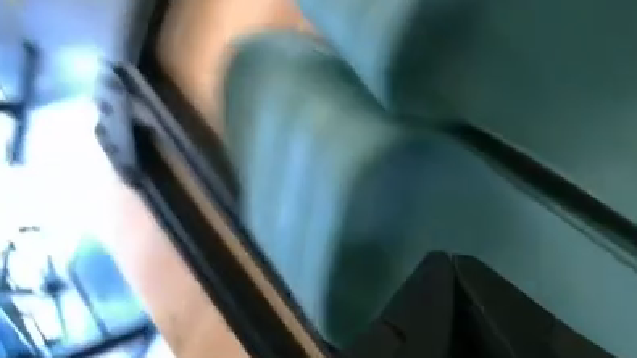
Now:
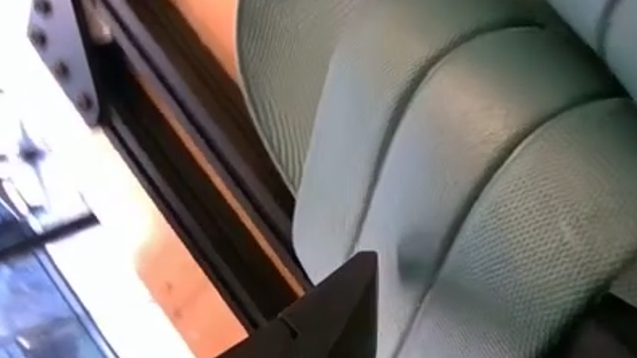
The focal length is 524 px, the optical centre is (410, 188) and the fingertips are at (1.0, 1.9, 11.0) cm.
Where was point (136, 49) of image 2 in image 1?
[162, 126]
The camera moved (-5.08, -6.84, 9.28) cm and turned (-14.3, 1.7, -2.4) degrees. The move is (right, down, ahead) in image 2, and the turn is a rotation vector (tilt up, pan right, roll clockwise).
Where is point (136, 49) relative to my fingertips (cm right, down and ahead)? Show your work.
Match in image 1: (162, 126)
Lens distortion: small
Without the rotation = (162, 126) rotated by (14.3, -1.7, 2.4) degrees = (131, -28)
Parallax in y = -28 - 49 = -77 px
Pixels from centre = -28 - 188 = -216 px
Depth = (focal length * move down - pixels from centre * move ahead) / parallax = (524 * (-6.84) - (-216) * 9.28) / (-77) = (-3584.16 - (-2004.48)) / (-77) = -1579.68 / (-77) = 20.5 cm
Right of the camera = (x - centre x) * depth / focal length = (136 - 410) * 20.5 / 524 = -10.7 cm
Down from the camera = (y - centre y) * depth / focal length = (49 - 188) * 20.5 / 524 = -5.4 cm
Offset = (right, down, depth) - fingertips = (-10.7, -5.4, 20.5) - (1.0, 1.9, 11.0) = (-11.7, -7.3, 9.5) cm
Would the fingertips close on that exact spot? no
